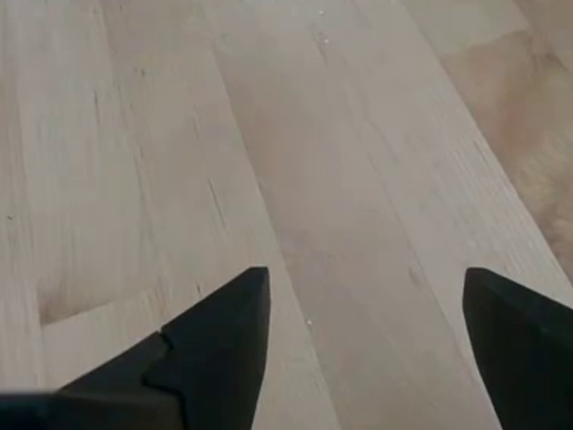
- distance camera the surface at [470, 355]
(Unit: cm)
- The range from the camera to the surface at [470, 355] is 16.7cm.
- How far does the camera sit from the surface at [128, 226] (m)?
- The surface at [128, 226] has a depth from the camera of 0.208m.
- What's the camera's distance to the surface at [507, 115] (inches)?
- From the viewpoint of this photo, the surface at [507, 115] is 7.9in away.
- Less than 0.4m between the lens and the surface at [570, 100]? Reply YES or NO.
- YES.
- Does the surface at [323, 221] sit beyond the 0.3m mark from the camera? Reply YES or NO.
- NO.
